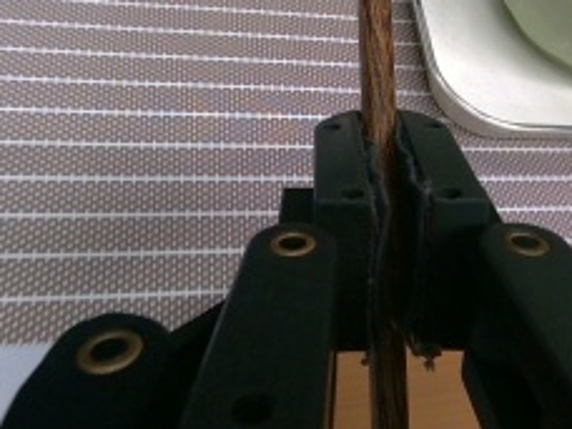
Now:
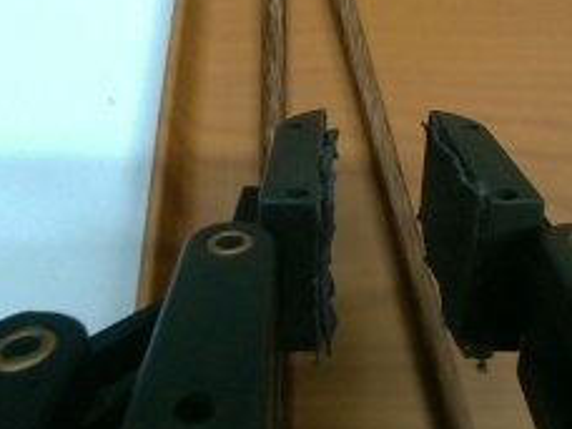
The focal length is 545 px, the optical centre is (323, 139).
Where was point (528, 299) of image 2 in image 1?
on the gripper
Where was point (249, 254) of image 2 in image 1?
on the gripper
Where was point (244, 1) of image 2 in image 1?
out of view
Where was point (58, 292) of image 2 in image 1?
out of view
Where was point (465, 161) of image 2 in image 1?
on the gripper
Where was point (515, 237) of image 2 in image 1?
on the gripper
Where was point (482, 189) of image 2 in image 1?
on the gripper
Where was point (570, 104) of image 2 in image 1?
out of view
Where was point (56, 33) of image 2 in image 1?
out of view
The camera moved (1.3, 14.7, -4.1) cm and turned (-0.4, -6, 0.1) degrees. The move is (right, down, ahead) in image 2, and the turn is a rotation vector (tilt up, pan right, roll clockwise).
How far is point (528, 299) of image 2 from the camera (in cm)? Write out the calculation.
In image 1: it moves with the camera, so can't triangulate
Depth by eye ~ 7.8 cm
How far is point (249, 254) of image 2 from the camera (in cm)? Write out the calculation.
In image 1: it moves with the camera, so can't triangulate
Depth by eye ~ 7.0 cm
